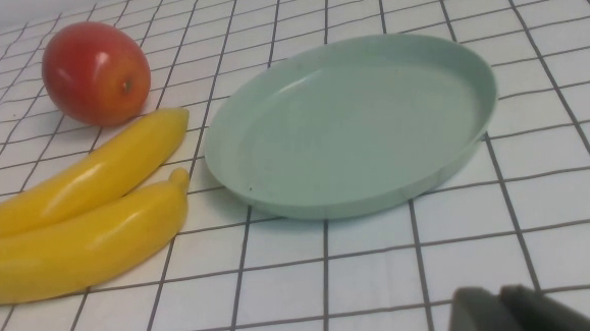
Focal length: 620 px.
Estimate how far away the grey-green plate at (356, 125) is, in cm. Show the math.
Real size: about 18.2 cm
Edge pixels: (213, 174), (494, 80)
Apparent size = sqrt((494 - 213)^2 + (174 - 80)^2) = 296 px
Depth = focal length * real size / apparent size = 620 * 18.2 / 296 = 38.1 cm
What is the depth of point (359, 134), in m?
0.399
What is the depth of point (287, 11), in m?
0.578
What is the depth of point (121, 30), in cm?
66.7
